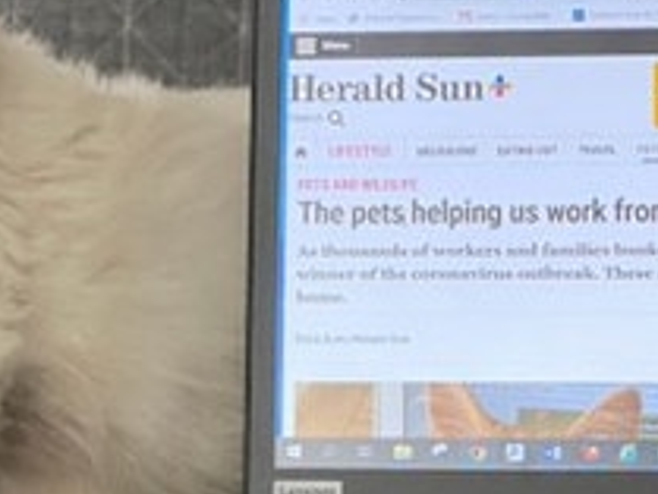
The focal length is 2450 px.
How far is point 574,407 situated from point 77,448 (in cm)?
29

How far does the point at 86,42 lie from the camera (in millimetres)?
1701

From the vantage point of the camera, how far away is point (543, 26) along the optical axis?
121cm

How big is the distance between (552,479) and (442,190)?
0.49 ft

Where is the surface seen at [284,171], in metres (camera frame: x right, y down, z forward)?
(-0.02, -0.04, 1.21)

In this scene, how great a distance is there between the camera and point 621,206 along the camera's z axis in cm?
120

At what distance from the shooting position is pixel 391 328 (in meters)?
1.20

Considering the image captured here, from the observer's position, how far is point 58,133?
4.48ft

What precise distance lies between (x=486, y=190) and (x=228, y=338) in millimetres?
221

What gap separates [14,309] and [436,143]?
0.82 ft

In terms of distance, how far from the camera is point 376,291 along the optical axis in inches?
47.3

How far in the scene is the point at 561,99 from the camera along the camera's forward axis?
121 cm

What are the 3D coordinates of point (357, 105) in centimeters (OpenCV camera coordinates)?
(1, -7, 121)

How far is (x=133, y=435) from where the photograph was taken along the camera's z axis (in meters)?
1.33

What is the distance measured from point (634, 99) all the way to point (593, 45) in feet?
0.11

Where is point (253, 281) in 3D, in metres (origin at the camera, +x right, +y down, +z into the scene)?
(-0.04, 0.02, 1.20)

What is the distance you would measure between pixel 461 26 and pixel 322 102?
8 centimetres

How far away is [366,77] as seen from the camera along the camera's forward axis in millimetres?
1215
